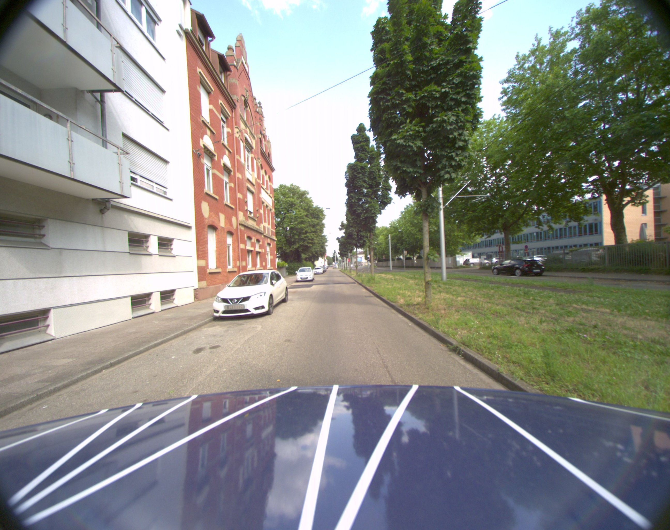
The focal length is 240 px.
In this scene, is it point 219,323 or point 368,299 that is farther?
point 368,299

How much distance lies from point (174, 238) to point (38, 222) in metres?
4.49

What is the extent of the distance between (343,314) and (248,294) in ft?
10.4

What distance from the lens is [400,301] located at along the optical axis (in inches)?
374

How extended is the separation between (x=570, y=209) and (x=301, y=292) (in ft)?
81.9

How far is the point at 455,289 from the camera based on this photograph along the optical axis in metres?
12.1

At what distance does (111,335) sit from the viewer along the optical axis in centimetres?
624

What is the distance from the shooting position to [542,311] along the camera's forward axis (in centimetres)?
660

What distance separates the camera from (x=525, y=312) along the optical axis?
6502 mm

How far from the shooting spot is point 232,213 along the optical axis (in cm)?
1538

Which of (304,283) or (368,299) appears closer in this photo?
(368,299)

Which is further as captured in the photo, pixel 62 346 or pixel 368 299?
pixel 368 299

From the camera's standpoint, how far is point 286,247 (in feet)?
140

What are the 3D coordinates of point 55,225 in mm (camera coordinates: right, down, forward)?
(-6585, -976, 5512)

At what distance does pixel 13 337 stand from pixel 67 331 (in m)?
0.84

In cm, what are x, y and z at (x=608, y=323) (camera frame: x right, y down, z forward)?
(610, 124, 528)

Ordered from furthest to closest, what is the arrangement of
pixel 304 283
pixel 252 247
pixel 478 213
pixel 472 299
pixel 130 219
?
pixel 478 213 > pixel 304 283 > pixel 252 247 > pixel 472 299 > pixel 130 219

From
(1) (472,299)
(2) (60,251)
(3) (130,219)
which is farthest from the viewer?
(1) (472,299)

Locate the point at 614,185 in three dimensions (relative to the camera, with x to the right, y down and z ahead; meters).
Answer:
(20.64, -6.05, 17.49)

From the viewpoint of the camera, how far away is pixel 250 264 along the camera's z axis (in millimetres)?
18581

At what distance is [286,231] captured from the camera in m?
42.2

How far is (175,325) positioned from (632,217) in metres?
58.6

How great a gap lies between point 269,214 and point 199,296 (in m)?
15.3
